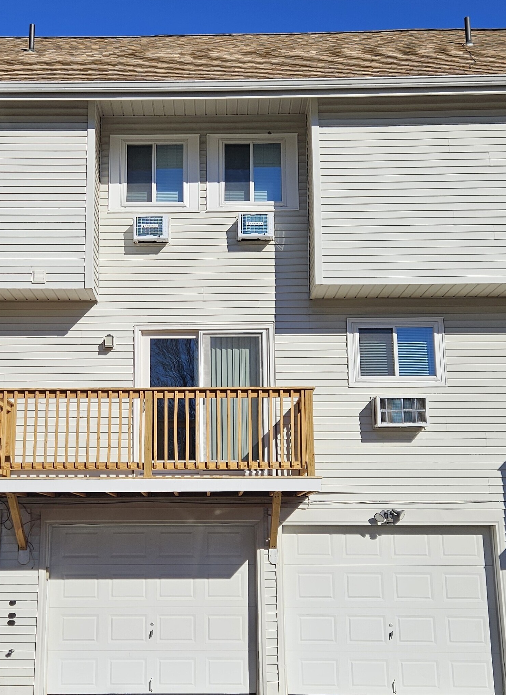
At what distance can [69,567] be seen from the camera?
9.05 meters

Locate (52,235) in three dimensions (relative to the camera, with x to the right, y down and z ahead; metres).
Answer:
(-2.43, -1.36, 9.04)

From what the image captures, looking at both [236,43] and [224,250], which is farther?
[236,43]

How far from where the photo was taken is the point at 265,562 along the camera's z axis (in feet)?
29.3

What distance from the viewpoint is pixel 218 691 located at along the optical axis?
8.77 metres

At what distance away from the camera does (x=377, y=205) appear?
362 inches

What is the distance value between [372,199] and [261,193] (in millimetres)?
1520

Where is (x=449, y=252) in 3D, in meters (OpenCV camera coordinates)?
(2.37, -1.15, 9.01)

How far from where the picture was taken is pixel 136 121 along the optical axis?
32.2 ft

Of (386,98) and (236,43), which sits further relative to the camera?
(236,43)

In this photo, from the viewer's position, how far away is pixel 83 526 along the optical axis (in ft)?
30.0

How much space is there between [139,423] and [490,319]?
4581 millimetres

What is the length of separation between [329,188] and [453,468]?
3.74m

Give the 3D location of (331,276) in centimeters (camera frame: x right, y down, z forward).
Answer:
(94, -85, 894)

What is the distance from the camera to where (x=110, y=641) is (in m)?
8.90

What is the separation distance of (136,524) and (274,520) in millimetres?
1732

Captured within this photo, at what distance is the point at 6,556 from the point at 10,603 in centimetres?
54

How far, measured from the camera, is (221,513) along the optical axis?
903 centimetres

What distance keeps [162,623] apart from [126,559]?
0.86 metres

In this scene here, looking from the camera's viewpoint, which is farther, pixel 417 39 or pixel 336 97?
pixel 417 39

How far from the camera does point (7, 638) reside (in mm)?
8751
